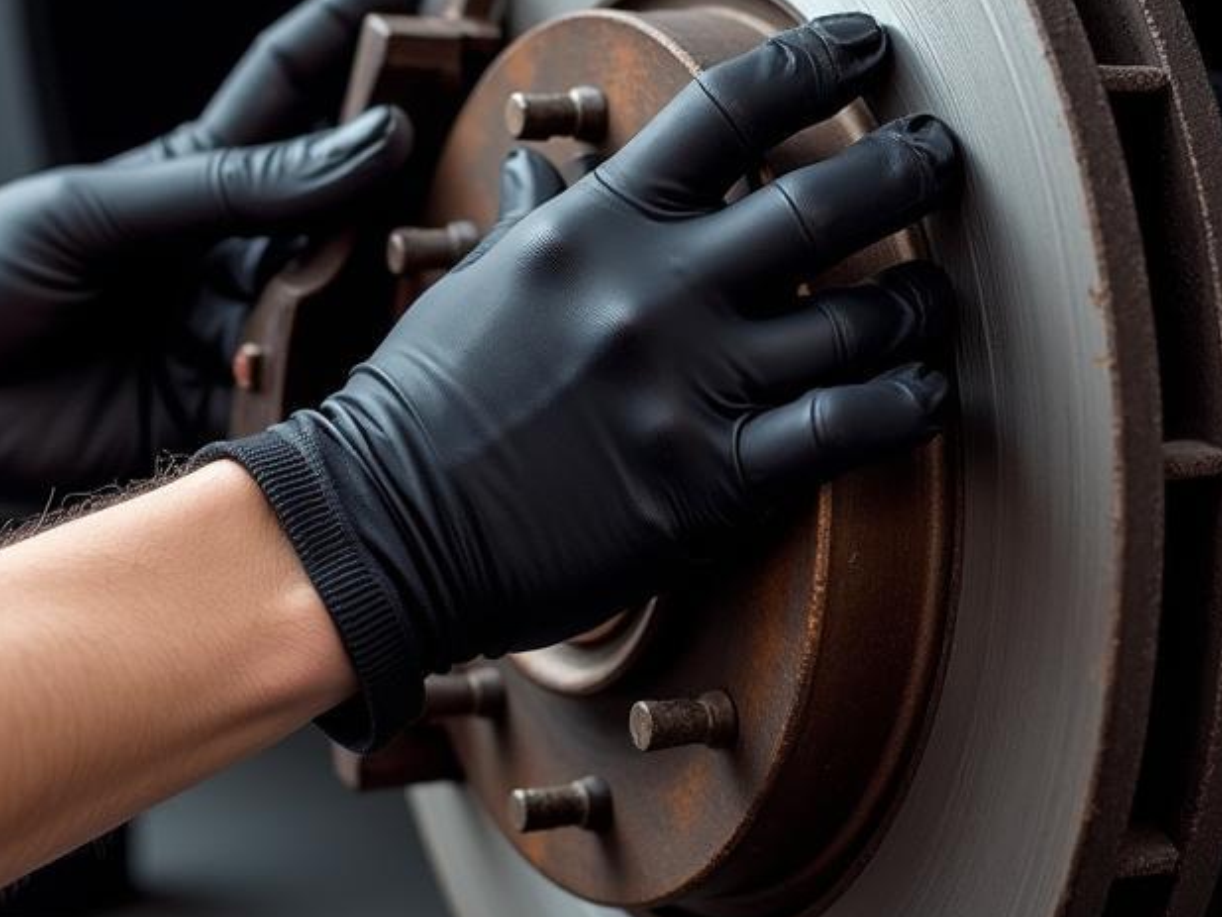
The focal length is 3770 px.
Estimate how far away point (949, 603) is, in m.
0.841
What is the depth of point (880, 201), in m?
0.810
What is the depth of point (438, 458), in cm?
84.7
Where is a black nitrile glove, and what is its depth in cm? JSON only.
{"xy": [618, 375], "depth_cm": 83.6}
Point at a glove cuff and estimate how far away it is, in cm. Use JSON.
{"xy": [337, 583], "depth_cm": 83.8}
